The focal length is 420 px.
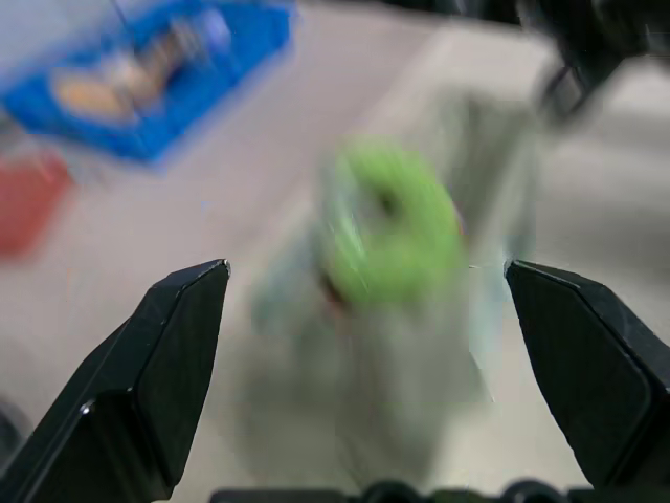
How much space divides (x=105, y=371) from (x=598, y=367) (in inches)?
3.15

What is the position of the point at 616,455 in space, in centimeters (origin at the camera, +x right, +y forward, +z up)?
(4.6, 6.6, -3.3)

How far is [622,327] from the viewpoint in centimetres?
6.8

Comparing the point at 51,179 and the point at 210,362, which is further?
the point at 51,179

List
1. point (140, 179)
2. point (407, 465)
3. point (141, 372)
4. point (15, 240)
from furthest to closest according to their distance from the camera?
1. point (140, 179)
2. point (15, 240)
3. point (407, 465)
4. point (141, 372)

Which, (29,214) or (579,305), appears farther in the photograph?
(29,214)

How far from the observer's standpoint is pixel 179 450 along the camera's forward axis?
0.070 metres

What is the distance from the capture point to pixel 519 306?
0.101 meters

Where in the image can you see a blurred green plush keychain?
[392,224]

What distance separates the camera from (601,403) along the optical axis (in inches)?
2.73

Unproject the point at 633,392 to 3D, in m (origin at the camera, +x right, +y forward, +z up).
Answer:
(0.046, 0.062, -0.021)

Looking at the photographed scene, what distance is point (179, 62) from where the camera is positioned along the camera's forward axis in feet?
1.832

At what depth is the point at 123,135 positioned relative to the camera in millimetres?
424

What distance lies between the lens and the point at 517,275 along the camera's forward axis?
4.00 inches

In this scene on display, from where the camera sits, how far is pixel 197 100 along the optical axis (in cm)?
47.9

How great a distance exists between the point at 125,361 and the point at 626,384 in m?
0.077
